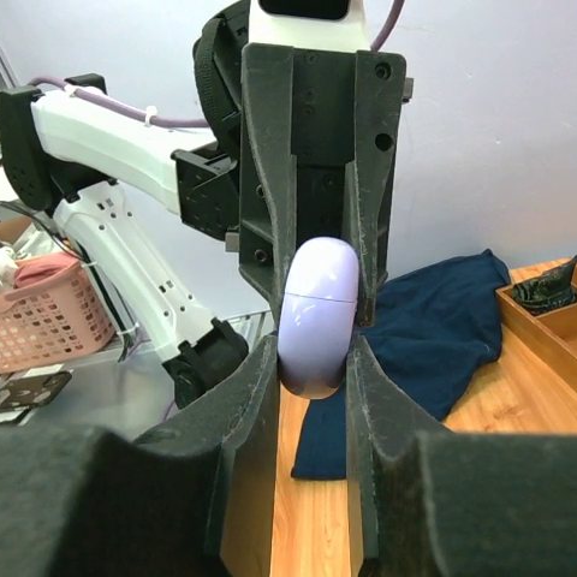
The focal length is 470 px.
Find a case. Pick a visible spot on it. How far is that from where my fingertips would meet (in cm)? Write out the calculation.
Where the fingertips would meet: pixel (315, 347), depth ≈ 14.9 cm
Case: pixel (317, 307), depth ≈ 12.5 cm
Forward = object depth − fingertip depth = 12.5 − 14.9 = -2.4 cm
Right of the fingertips ≈ 0.2 cm
Down from the fingertips ≈ -1.4 cm
Total distance = √(forward² + right² + down²) = √((-2.4)² + 0.2² + (-1.4)²) = 2.8 cm
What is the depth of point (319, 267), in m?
0.128
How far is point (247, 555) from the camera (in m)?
0.077
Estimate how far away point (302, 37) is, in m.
0.205
